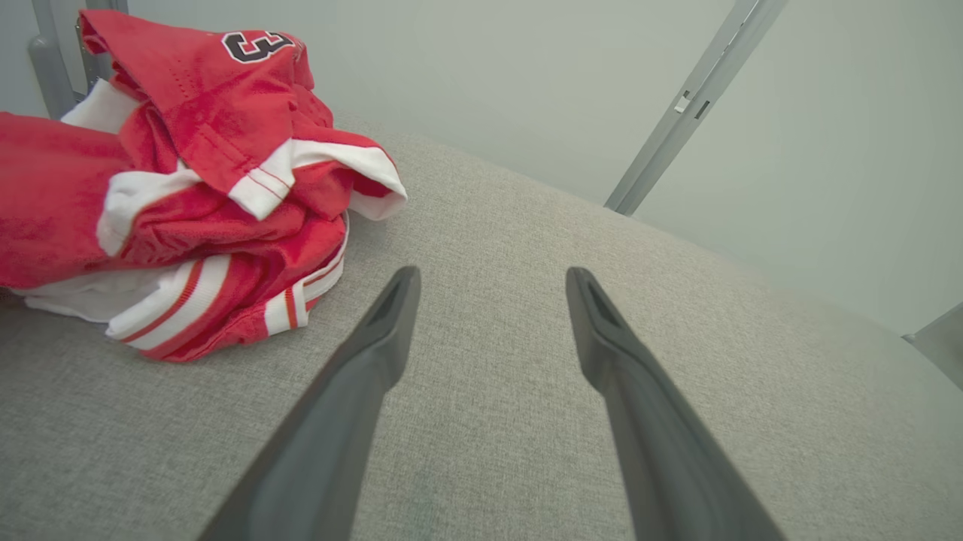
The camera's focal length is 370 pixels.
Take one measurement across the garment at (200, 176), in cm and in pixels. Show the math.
Real size ≈ 14.8 cm
Endpoints: (177, 362), (219, 33)
Apparent size = sqrt((219 - 177)^2 + (362 - 33)^2) = 332 px
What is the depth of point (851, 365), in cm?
37.2
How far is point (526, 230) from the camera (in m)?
0.339
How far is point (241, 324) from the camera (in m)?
0.156
